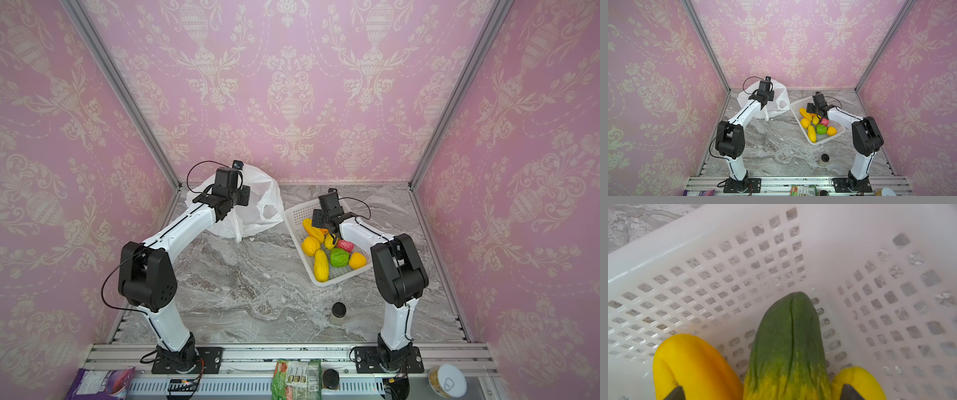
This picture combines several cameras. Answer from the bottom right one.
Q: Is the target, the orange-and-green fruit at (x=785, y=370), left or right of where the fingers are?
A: Easy: right.
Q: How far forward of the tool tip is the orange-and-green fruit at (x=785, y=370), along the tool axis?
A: About 0.6 in, forward only.
